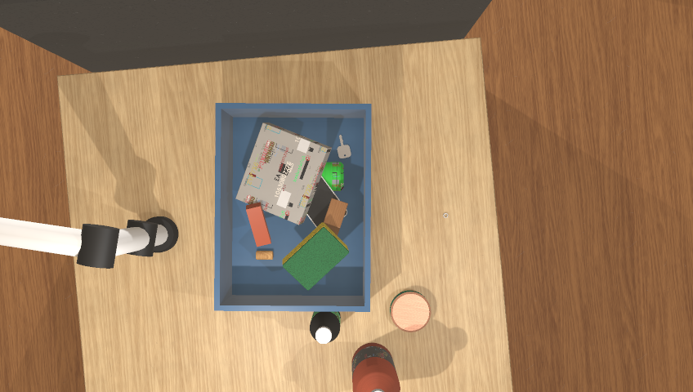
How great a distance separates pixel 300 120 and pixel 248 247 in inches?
11.51

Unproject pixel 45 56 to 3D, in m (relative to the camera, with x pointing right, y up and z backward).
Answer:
(-0.919, 0.425, -2.486)

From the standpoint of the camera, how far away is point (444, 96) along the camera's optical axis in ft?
5.70

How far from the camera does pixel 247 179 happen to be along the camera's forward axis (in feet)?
5.28

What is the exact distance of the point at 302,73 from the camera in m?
1.74

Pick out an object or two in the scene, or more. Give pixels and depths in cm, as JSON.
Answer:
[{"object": "can", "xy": [410, 311], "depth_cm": 170.1}]

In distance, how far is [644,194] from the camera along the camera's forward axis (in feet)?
8.15

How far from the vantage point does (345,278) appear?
1733 mm

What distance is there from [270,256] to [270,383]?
274 millimetres

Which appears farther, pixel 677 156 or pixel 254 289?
pixel 677 156

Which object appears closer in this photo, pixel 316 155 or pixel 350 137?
pixel 316 155

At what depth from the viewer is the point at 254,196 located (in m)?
1.61

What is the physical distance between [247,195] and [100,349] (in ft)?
1.57

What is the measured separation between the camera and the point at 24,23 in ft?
4.85

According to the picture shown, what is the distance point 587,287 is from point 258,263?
3.931 feet

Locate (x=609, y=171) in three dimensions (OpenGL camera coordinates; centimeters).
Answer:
(80.1, 7.4, -248.5)

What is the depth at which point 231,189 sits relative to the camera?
171.9 cm

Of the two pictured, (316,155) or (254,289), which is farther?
(254,289)
